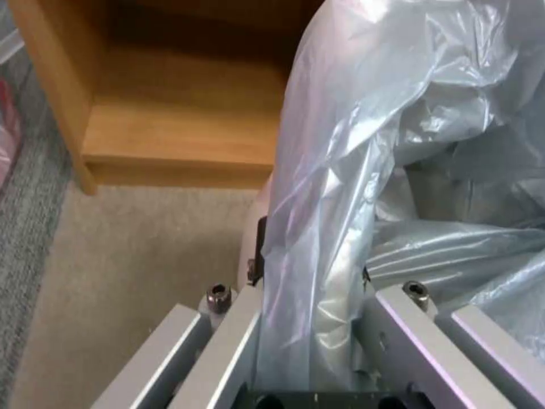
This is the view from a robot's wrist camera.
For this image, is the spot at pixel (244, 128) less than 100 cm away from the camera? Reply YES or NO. YES
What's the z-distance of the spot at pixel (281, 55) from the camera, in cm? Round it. 59 cm
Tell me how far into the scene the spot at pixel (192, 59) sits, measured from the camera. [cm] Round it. 52 cm
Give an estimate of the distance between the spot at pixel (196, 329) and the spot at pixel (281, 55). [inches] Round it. 23 in
